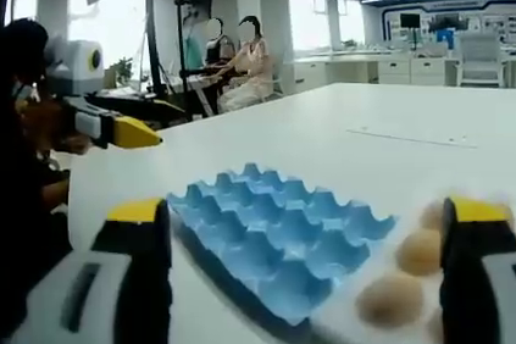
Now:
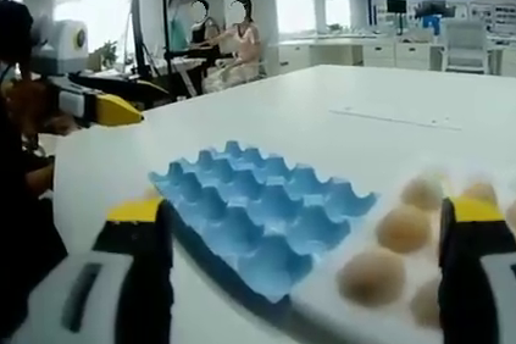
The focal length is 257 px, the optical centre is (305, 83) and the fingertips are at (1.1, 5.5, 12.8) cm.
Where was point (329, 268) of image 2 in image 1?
[349, 292]
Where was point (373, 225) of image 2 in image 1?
[393, 248]
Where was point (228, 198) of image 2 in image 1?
[248, 222]
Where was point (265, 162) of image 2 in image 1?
[284, 185]
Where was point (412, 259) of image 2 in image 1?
[430, 281]
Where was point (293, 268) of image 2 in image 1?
[312, 292]
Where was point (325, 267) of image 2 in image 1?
[344, 291]
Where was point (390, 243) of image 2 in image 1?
[409, 267]
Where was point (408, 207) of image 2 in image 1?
[426, 232]
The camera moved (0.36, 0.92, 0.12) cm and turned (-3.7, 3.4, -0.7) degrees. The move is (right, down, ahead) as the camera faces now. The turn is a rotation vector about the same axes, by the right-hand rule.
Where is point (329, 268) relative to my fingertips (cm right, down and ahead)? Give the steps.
Match in image 1: (349, 292)
Lens distortion: too large to triangulate
Depth ≈ 13.8 cm
Right of the camera ≈ 1.6 cm
Down from the camera ≈ 12.4 cm
From the fingertips = (right, down, depth) - fingertips = (1.6, 12.4, 13.8) - (1.1, 5.5, 12.8) = (0.5, 6.9, 1.0) cm
Would the fingertips close on that exact spot? no
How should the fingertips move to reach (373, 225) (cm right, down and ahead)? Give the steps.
Match in image 1: (393, 248)
Lens distortion: too large to triangulate
Depth ≈ 17.7 cm
Right of the camera ≈ 5.4 cm
Down from the camera ≈ 11.3 cm
From the fingertips = (right, down, depth) - fingertips = (5.4, 11.3, 17.7) - (1.1, 5.5, 12.8) = (4.3, 5.8, 4.9) cm
Would the fingertips close on that exact spot? no
